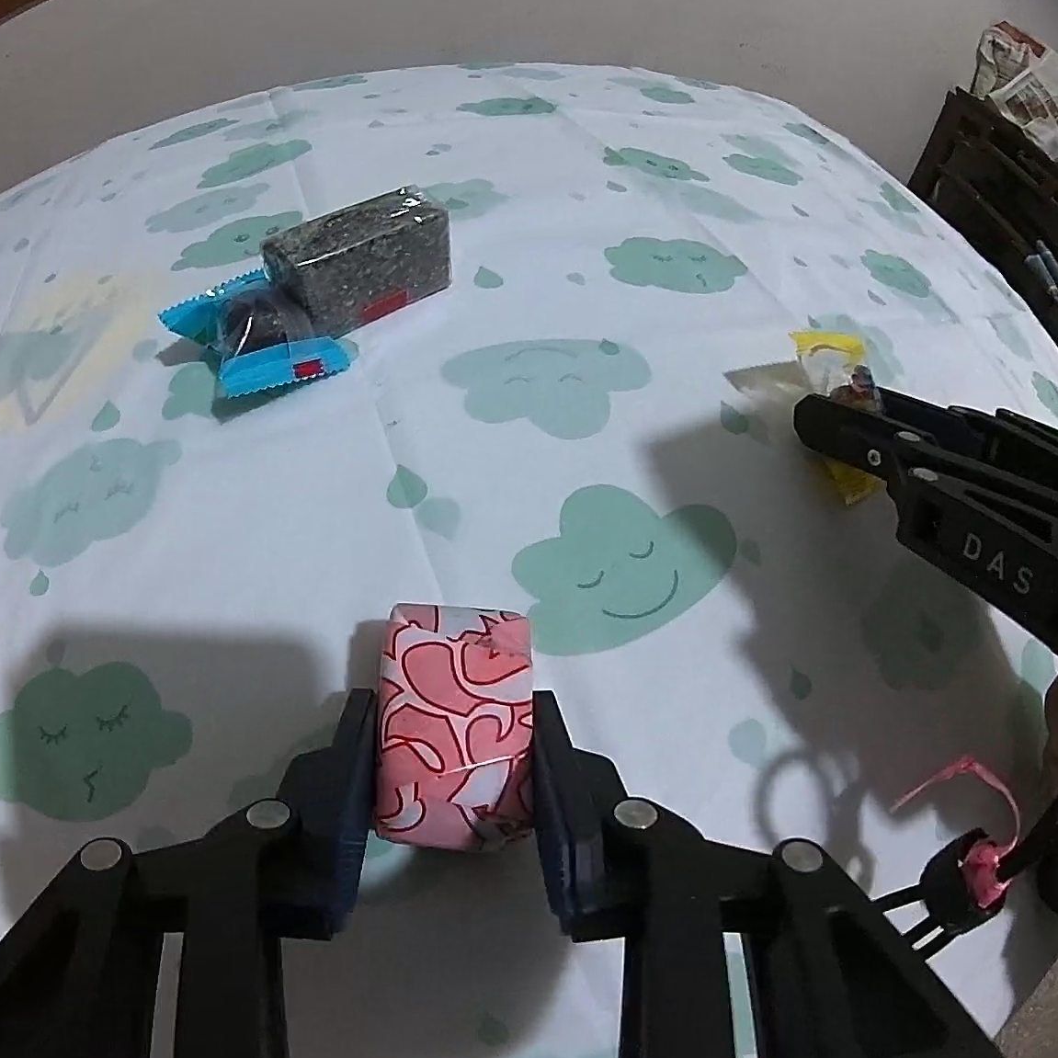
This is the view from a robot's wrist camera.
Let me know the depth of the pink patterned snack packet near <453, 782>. 10 cm
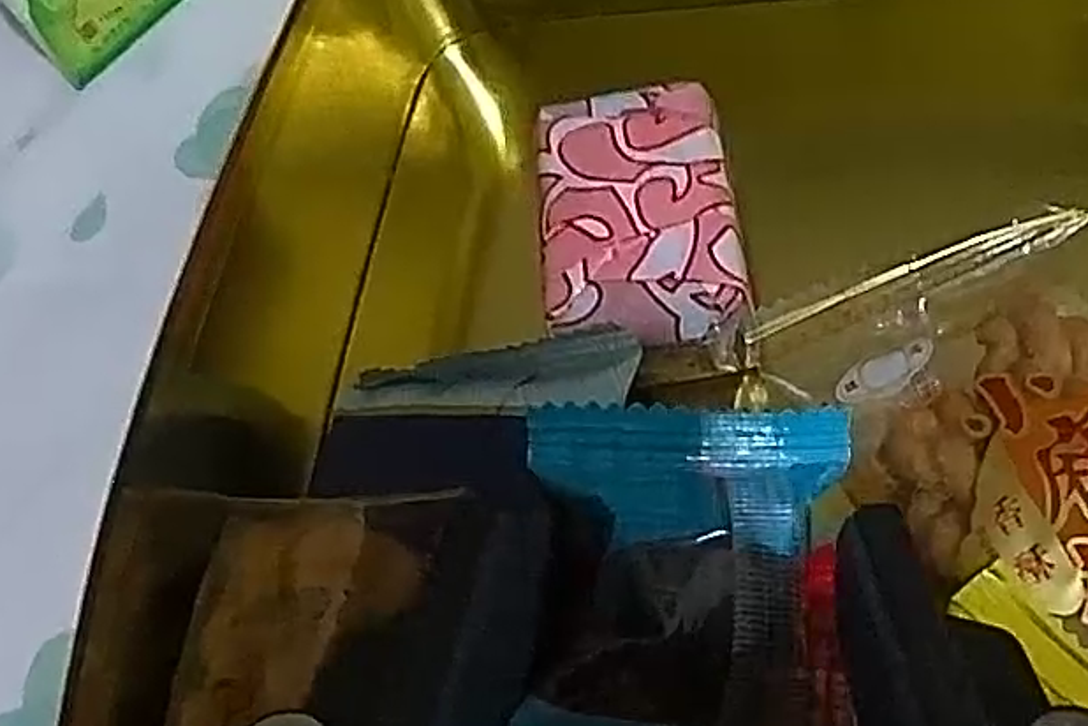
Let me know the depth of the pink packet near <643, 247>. 17 cm
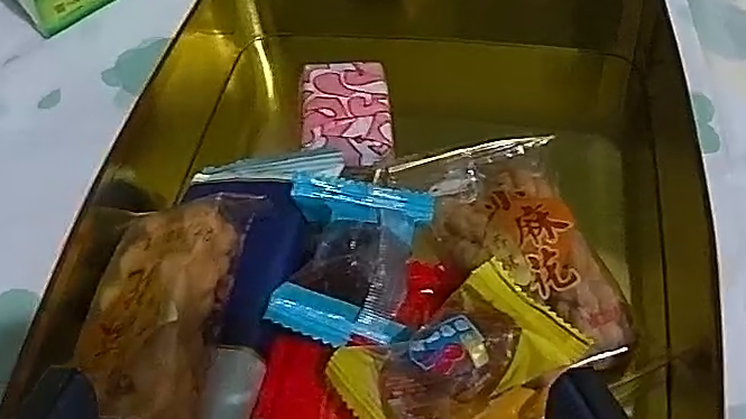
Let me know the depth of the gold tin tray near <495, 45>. 28 cm
